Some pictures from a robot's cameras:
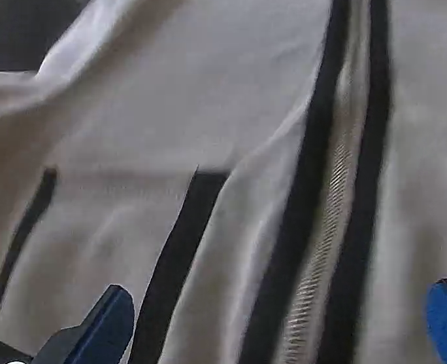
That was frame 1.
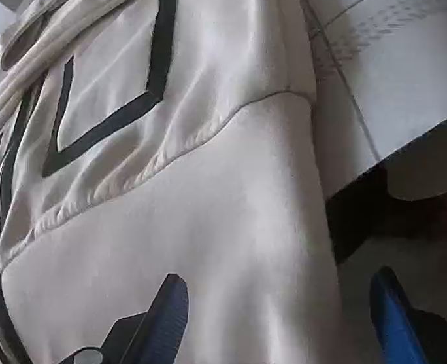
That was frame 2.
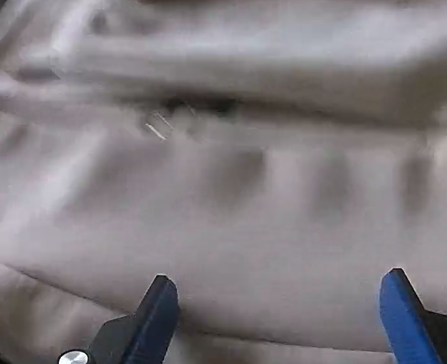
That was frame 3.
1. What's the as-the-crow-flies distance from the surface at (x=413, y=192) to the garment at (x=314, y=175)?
~4.1 centimetres
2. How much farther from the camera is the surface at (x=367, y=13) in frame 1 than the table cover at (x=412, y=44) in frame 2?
13.0 centimetres
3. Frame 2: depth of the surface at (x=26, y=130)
~28.9 centimetres
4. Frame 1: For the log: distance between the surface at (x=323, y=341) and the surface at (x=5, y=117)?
~26.1 centimetres
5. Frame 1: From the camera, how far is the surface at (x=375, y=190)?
~17.8 centimetres
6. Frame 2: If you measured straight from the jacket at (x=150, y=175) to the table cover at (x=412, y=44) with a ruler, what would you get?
~12.5 centimetres
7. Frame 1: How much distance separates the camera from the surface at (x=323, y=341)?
~14.2 centimetres
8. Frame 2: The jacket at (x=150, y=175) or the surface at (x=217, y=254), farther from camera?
The jacket at (x=150, y=175)
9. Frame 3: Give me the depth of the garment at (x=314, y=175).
~15.8 centimetres
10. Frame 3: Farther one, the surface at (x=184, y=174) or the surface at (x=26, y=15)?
The surface at (x=26, y=15)
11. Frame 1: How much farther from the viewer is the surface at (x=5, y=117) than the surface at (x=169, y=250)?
~7.6 centimetres
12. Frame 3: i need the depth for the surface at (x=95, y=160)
~19.2 centimetres
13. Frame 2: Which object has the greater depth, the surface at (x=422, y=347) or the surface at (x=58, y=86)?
The surface at (x=58, y=86)
